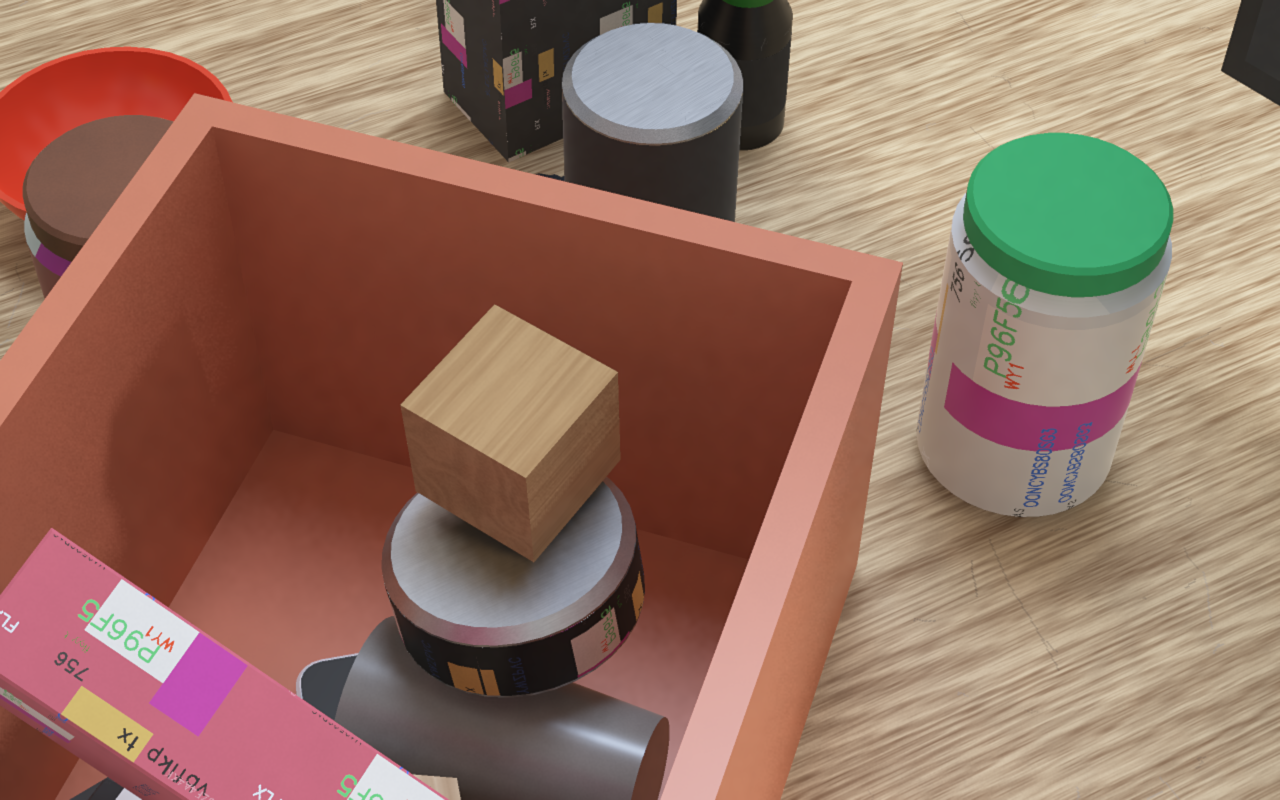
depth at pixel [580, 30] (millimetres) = 919
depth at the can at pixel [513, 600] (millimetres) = 646
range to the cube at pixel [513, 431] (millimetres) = 628
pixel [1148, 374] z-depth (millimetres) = 867
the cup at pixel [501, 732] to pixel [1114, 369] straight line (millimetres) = 266
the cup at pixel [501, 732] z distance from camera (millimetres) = 663
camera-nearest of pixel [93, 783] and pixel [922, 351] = pixel [93, 783]
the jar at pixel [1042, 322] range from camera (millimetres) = 725
